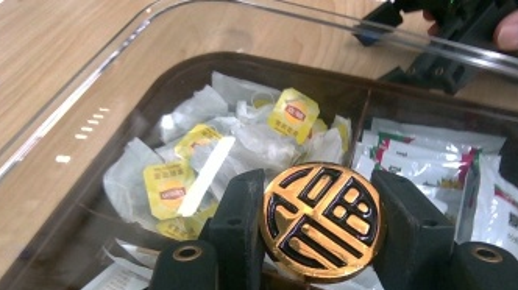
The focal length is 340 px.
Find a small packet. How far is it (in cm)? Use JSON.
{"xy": [295, 113], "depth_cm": 22.4}
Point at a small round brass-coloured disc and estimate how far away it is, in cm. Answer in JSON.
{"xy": [323, 228], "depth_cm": 9.3}
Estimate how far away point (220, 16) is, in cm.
34.9
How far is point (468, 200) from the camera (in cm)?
16.4
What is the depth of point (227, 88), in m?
0.229
